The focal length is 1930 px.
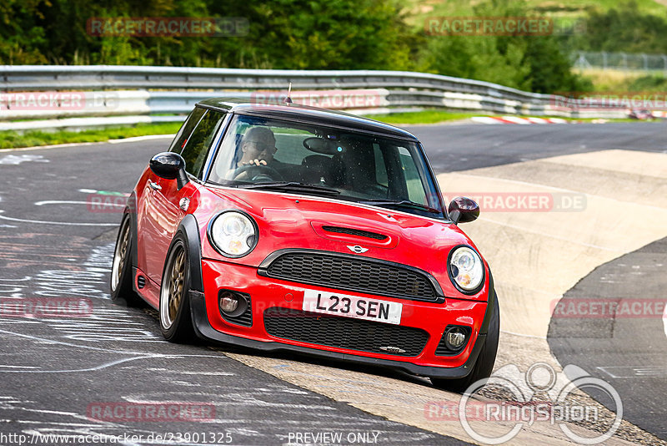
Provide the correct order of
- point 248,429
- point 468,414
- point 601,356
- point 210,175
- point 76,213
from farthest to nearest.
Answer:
point 76,213, point 601,356, point 210,175, point 468,414, point 248,429

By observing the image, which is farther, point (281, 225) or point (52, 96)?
point (52, 96)

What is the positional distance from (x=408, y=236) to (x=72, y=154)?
1866 centimetres

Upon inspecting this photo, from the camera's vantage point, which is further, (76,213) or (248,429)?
(76,213)

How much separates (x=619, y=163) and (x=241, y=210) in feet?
80.5

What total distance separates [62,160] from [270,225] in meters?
17.3

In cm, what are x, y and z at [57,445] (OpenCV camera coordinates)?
(-99, 80, 691)

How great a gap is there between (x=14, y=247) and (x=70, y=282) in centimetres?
223

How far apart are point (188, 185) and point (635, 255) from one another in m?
11.6

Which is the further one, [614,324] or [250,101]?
[614,324]

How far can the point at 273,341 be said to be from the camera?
10.5 m

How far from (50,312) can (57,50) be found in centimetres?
4802

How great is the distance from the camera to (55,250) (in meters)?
17.0

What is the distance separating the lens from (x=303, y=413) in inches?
326

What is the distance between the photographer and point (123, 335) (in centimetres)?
1123

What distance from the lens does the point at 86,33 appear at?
59844 millimetres

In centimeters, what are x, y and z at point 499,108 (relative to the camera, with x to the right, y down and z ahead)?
(552, -380, 6400)

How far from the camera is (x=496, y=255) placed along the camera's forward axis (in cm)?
2189

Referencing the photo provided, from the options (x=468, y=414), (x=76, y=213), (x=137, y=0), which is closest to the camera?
(x=468, y=414)

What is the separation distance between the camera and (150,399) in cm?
833

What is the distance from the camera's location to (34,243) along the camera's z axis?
676 inches

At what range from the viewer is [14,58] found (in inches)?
2057

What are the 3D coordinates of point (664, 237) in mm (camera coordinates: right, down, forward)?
(4224, 186, 24578)
